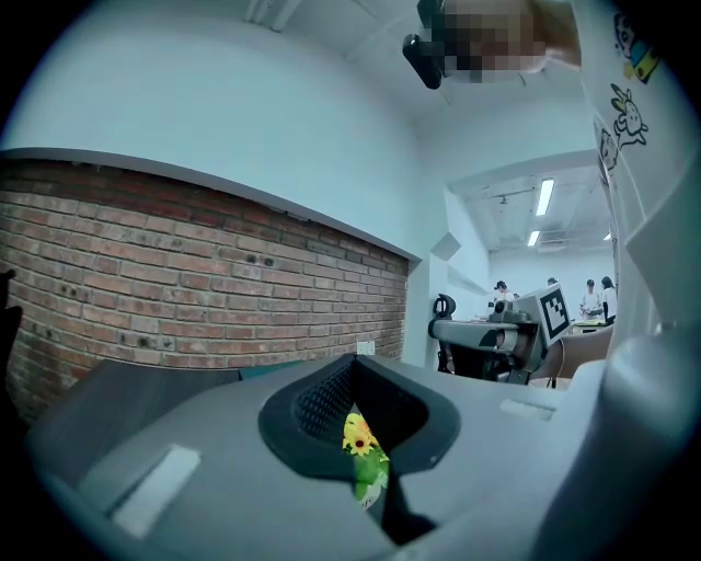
Input: Judging from the image, how far is the spot at (462,309) from the spot at (410,302)? Measure in cm. No need to be exact. Digits only.
Output: 171
Input: distance camera the spot at (410,302)
Measure in cm. No need to be exact. Digits only.
Output: 125
Input: Give the depth of the spot at (414,185) relative to the camera. Measure in cm. No need to be exact. Digits only.
Output: 120
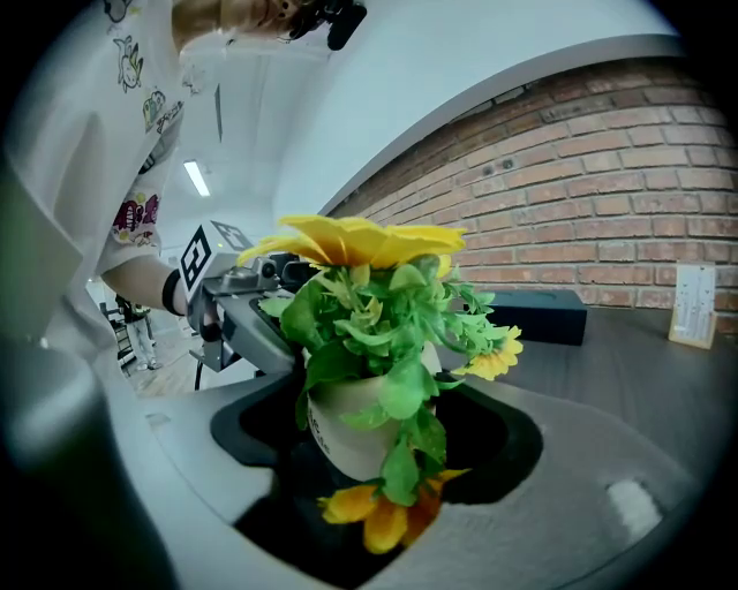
Input: Judging from the image, how far is the spot at (479,166) from the spot at (278,138)? Measure in cm. No need to be exact. Digits only.
Output: 289
Input: distance camera the spot at (529,270)
Measure in cm. No need to be exact. Digits only.
Output: 41
Input: Give the depth of the spot at (432,159) relative to the camera. Measure in cm. No need to be exact. Digits only.
Output: 58
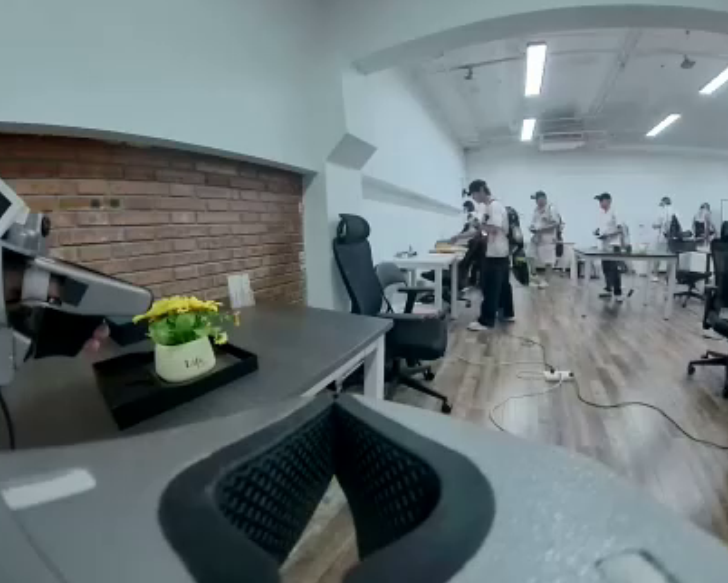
Input: Judging from the image, how far is the spot at (415,221) from the spot at (564,296)? Measure in cm. No need to be exact. Digits only.
Output: 257
Input: distance camera the spot at (292,171)
Measure in cm. No need to be exact. Digits only.
Output: 143
Input: Give the depth of the spot at (564,296) relative to the camera. Measure in cm. No need to be exact. Digits only.
Output: 368
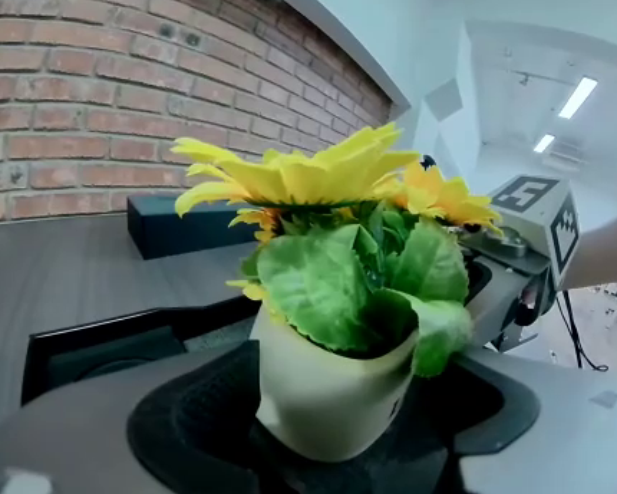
Input: Judging from the image, how far is the spot at (197,290) from the spot at (208,208)? Measure in cm. No need to be exact. Digits only.
Output: 15
Input: distance camera the spot at (208,208)
Measure in cm. No need to be exact. Digits only.
Output: 34
Input: Give the depth of the spot at (159,122) relative to the camera. Measure in cm. No need to be exact. Digits only.
Output: 42
